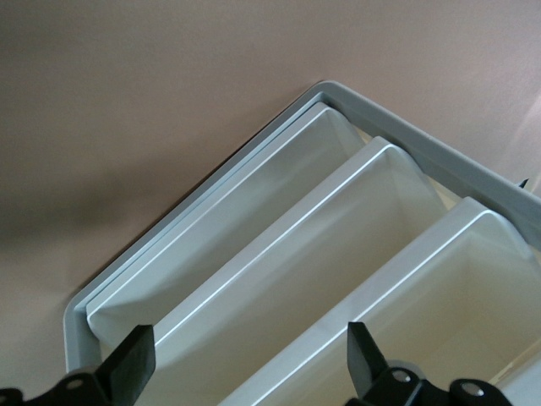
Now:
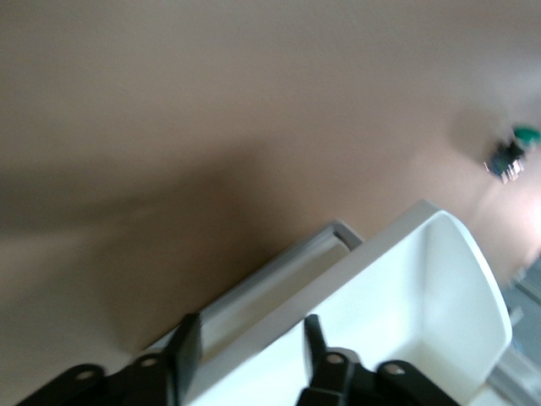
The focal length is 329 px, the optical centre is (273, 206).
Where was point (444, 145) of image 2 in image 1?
out of view
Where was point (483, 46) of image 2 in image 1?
out of view
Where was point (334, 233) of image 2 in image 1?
[321, 101]
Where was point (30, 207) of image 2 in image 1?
out of view
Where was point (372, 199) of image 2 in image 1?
[381, 45]
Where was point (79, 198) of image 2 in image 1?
out of view
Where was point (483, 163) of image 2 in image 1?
out of view
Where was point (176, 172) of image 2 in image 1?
out of view
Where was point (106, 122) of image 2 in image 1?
out of view
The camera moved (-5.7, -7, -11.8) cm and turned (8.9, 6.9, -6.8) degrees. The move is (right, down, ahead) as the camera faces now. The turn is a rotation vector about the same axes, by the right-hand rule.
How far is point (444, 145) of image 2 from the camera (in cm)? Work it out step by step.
Same point in image 1: out of view, so can't triangulate
Depth ~ 42.5 cm
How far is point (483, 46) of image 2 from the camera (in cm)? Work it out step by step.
Same point in image 1: out of view, so can't triangulate
Depth ~ 34.9 cm
